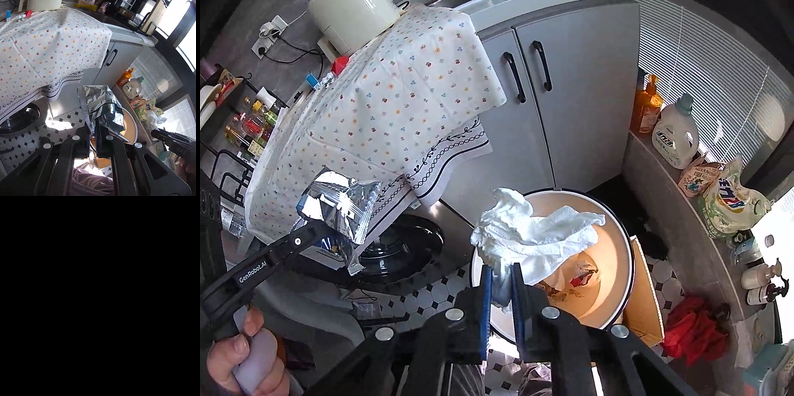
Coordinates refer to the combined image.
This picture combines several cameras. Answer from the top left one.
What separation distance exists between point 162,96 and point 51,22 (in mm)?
924

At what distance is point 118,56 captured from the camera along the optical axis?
492 millimetres

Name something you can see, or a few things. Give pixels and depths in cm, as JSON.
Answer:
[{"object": "crumpled silver foil bag", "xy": [99, 102], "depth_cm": 11.9}, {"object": "flower-print tablecloth", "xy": [31, 45], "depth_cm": 16.1}]

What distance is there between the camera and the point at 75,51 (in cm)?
26.7

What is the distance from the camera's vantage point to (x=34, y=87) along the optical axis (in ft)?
0.884

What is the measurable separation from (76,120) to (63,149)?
0.999 metres

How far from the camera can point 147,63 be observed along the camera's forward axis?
2.332 ft

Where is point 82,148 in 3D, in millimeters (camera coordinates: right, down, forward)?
(-13, 43, 70)

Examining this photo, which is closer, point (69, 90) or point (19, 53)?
point (19, 53)

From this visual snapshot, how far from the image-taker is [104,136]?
3.30 inches

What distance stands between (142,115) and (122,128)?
30.93 inches

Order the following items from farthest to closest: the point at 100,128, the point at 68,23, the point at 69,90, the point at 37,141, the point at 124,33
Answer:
1. the point at 37,141
2. the point at 69,90
3. the point at 124,33
4. the point at 68,23
5. the point at 100,128

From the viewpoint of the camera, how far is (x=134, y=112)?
870mm

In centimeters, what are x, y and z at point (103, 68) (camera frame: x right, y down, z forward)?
(3.3, -17.6, 53.7)

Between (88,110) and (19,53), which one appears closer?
(88,110)

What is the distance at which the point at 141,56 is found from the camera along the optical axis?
2.407ft

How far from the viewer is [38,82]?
0.267m

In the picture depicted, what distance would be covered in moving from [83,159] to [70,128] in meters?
0.383
